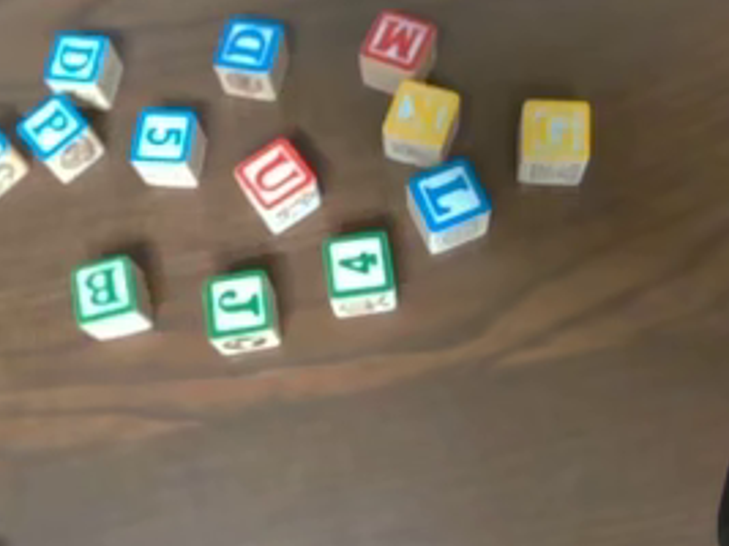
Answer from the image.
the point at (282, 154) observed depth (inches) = 17.0
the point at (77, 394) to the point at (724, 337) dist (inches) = 12.0
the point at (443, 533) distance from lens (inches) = 15.9
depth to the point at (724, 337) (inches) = 16.8
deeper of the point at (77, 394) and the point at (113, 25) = point at (113, 25)
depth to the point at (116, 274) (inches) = 16.5
